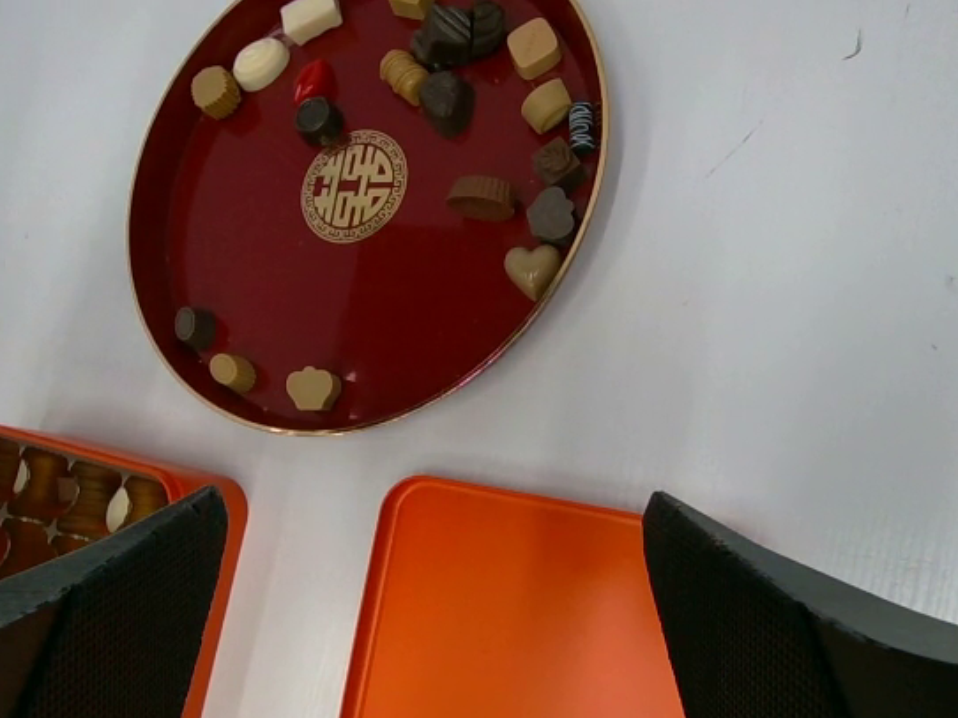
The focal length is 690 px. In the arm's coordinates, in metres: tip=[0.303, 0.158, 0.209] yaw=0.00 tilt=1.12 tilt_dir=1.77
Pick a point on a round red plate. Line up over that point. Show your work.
Round red plate: at (403, 308)
Spot straight below the gripper: (596, 540)
Error right in the picture ~ -0.098 m
Error up in the picture ~ 0.126 m
Picture right, in the arm's axes = (cos(yaw), sin(yaw)) = (cos(0.00), sin(0.00)) = (1.000, 0.000)
Picture up, in the arm's axes = (-sin(yaw), cos(yaw)) = (0.000, 1.000)
Move = error right * picture right + error up * picture up = -0.098 * (1.000, 0.000) + 0.126 * (0.000, 1.000) = (-0.098, 0.126) m
Target = tip + move = (0.303, 0.158) + (-0.098, 0.126) = (0.205, 0.284) m
Length of the move = sqrt((-0.098)**2 + 0.126**2) = 0.160 m
Lined up already (within 0.02 m)? 0.160 >= 0.02, so no
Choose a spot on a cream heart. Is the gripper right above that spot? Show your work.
Cream heart: at (534, 267)
Spot straight below the gripper: (596, 540)
Error right in the picture ~ -0.022 m
Error up in the picture ~ 0.132 m
Picture right, in the arm's axes = (cos(yaw), sin(yaw)) = (cos(0.00), sin(0.00)) = (1.000, 0.000)
Picture up, in the arm's axes = (-sin(yaw), cos(yaw)) = (0.000, 1.000)
Move = error right * picture right + error up * picture up = -0.022 * (1.000, 0.000) + 0.132 * (0.000, 1.000) = (-0.022, 0.132) m
Target = tip + move = (0.303, 0.158) + (-0.022, 0.132) = (0.281, 0.290) m
Length of the move = sqrt((-0.022)**2 + 0.132**2) = 0.134 m
Lined up (within 0.02 m)? 0.134 >= 0.02, so no
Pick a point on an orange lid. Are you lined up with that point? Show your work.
Orange lid: at (515, 715)
Spot straight below the gripper: (596, 540)
Error right in the picture ~ -0.042 m
Error up in the picture ~ -0.081 m
Picture right, in the arm's axes = (cos(yaw), sin(yaw)) = (cos(0.00), sin(0.00)) = (1.000, 0.000)
Picture up, in the arm's axes = (-sin(yaw), cos(yaw)) = (0.000, 1.000)
Move = error right * picture right + error up * picture up = -0.042 * (1.000, 0.000) + (-0.081) * (0.000, 1.000) = (-0.042, -0.081) m
Target = tip + move = (0.303, 0.158) + (-0.042, -0.081) = (0.261, 0.077) m
Length of the move = sqrt((-0.042)**2 + (-0.081)**2) = 0.091 m
Lined up (within 0.02 m)? 0.091 >= 0.02, so no
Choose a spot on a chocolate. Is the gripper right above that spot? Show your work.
Chocolate: at (448, 96)
Spot straight below the gripper: (596, 540)
Error right in the picture ~ -0.064 m
Error up in the picture ~ 0.235 m
Picture right, in the arm's axes = (cos(yaw), sin(yaw)) = (cos(0.00), sin(0.00)) = (1.000, 0.000)
Picture up, in the arm's axes = (-sin(yaw), cos(yaw)) = (0.000, 1.000)
Move = error right * picture right + error up * picture up = -0.064 * (1.000, 0.000) + 0.235 * (0.000, 1.000) = (-0.064, 0.235) m
Target = tip + move = (0.303, 0.158) + (-0.064, 0.235) = (0.239, 0.393) m
Length of the move = sqrt((-0.064)**2 + 0.235**2) = 0.244 m
Lined up (within 0.02 m)? 0.244 >= 0.02, so no
